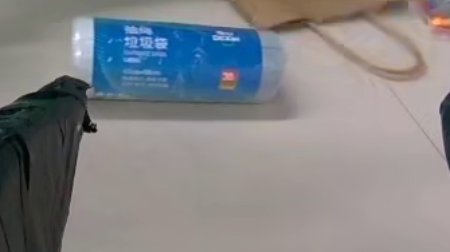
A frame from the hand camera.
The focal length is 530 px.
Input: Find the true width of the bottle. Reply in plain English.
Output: The estimated width of the bottle is 5.1cm.
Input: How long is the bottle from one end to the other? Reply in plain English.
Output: The length of the bottle is about 14.2cm.
